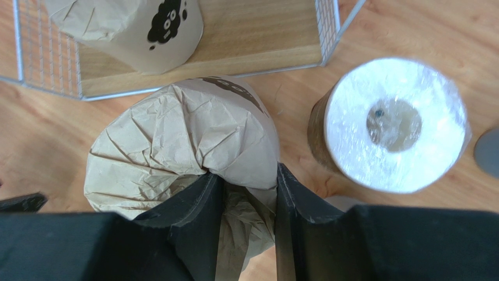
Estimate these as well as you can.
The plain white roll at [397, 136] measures 98 millimetres across.
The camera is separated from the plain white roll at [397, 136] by 176 millimetres.
